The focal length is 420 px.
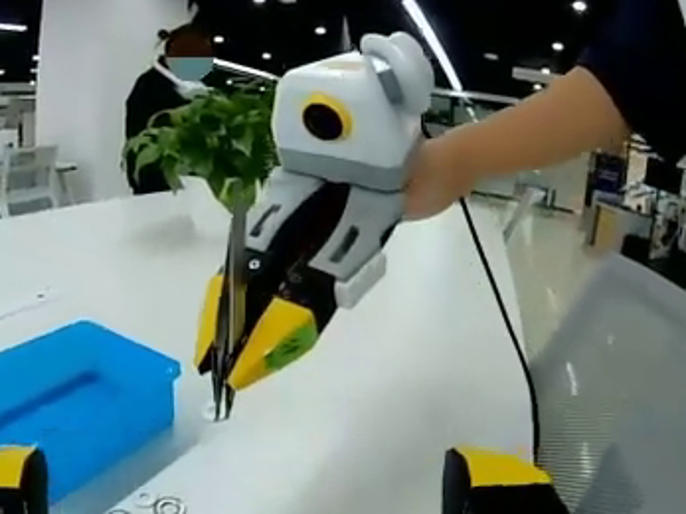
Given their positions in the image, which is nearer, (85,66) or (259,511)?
(259,511)

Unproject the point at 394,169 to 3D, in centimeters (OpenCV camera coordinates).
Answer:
(2.7, -4.5, 21.1)

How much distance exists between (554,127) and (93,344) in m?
0.41

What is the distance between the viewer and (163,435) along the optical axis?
0.26 m

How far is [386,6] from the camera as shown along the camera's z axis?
410.0 cm

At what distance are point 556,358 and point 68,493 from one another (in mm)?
471

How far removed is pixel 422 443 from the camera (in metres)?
0.30

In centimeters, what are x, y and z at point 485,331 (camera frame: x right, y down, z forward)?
(19.4, 9.5, 53.2)

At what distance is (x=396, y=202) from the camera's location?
0.22 metres

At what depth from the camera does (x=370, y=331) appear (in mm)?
495

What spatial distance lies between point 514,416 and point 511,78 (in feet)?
20.11

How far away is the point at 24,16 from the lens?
10.335ft

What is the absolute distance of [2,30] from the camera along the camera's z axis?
321.0 cm

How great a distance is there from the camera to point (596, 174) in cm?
533.3

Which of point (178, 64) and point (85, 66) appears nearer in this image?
point (178, 64)

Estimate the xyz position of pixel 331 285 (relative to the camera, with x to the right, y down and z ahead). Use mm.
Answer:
(-5, 13, 197)

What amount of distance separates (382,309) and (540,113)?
1.163 feet

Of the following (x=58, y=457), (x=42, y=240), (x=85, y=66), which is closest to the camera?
(x=58, y=457)

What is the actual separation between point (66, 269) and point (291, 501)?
1.734ft

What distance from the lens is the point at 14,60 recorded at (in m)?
3.91

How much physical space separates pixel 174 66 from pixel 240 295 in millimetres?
1497

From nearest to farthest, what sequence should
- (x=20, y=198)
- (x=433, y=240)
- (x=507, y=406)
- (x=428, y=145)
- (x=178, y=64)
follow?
(x=428, y=145) → (x=507, y=406) → (x=433, y=240) → (x=178, y=64) → (x=20, y=198)

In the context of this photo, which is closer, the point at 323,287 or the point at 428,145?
the point at 323,287
